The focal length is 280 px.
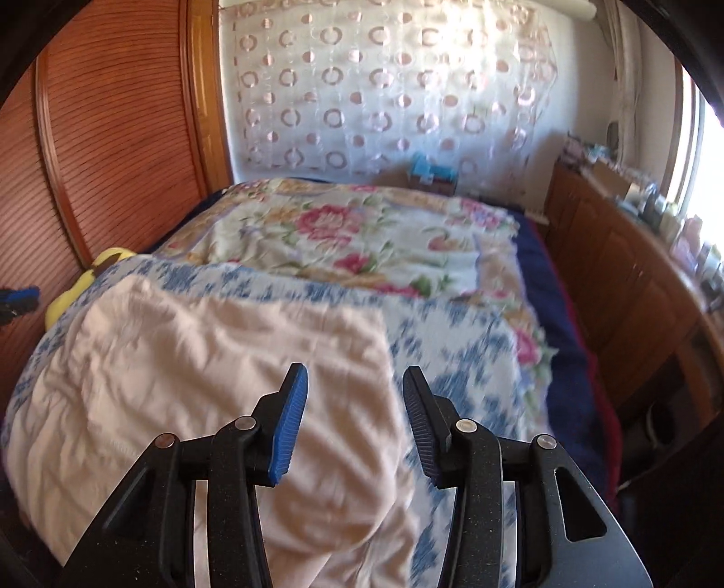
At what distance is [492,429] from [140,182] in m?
1.218

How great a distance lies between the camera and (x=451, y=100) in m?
1.358

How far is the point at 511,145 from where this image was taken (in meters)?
1.408

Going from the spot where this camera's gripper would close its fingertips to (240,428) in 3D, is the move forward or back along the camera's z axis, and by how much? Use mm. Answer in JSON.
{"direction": "back", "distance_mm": 58}

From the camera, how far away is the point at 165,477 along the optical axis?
47mm

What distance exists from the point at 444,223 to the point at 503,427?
0.942 meters

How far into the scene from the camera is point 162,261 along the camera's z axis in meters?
0.366

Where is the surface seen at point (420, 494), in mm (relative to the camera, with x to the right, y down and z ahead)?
(47, 137, 159)

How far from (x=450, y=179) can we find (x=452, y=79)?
27.08 inches

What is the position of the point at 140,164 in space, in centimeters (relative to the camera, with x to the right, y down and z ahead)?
(-80.7, -51.0, 72.9)

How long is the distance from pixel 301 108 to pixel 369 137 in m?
0.528

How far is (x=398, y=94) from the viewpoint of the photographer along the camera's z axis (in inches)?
55.71

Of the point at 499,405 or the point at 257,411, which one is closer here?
the point at 257,411

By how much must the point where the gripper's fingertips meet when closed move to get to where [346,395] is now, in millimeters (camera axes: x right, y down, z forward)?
(-7, 38, 81)

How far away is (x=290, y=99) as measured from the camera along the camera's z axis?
1548 mm

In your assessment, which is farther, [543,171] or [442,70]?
[543,171]

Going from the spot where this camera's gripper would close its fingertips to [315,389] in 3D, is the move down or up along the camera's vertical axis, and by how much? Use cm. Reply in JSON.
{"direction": "down", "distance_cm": 3.6}

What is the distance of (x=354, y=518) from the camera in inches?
5.46

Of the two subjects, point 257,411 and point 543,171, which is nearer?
point 257,411

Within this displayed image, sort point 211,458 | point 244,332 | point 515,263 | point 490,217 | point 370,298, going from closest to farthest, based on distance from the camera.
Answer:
point 211,458 → point 244,332 → point 370,298 → point 515,263 → point 490,217

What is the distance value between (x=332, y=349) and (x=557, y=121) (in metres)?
2.065

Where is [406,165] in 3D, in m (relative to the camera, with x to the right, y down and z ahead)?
(0.362, -0.924, 1.740)

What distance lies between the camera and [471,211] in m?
1.089

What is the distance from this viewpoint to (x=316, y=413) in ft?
0.662

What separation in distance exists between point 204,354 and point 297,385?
18.8 centimetres

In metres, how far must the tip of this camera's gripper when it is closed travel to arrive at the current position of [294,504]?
0.110

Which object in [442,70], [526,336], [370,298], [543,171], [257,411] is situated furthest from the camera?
[543,171]
